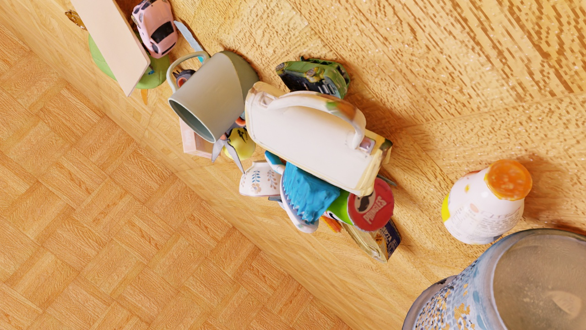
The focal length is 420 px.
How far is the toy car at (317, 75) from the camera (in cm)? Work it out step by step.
Opposite edges: (275, 70), (350, 81)
Physical size parallel to the image plane ≈ 8.0 cm
Size in the image = √((350 - 275)² + (81 - 70)²) = 76 px
Depth = focal length · physical size / size in the image = 420 · 8.0 / 76 = 44.2 cm
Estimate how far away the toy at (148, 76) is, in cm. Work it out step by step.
Opposite edges: (65, 14), (169, 64)
Physical size parallel to the image plane ≈ 21.8 cm
Size in the image = √((169 - 65)² + (64 - 14)²) = 115 px
Depth = focal length · physical size / size in the image = 420 · 21.8 / 115 = 79.6 cm
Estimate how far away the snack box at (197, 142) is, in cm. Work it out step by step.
Opposite edges: (179, 118), (210, 158)
Physical size parallel to the image plane ≈ 9.9 cm
Size in the image = √((210 - 179)² + (158 - 118)²) = 51 px
Depth = focal length · physical size / size in the image = 420 · 9.9 / 51 = 81.5 cm
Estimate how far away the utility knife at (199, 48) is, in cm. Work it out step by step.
Opposite edges: (178, 21), (244, 118)
Physical size parallel to the image plane ≈ 18.6 cm
Size in the image = √((244 - 178)² + (118 - 21)²) = 117 px
Depth = focal length · physical size / size in the image = 420 · 18.6 / 117 = 66.8 cm
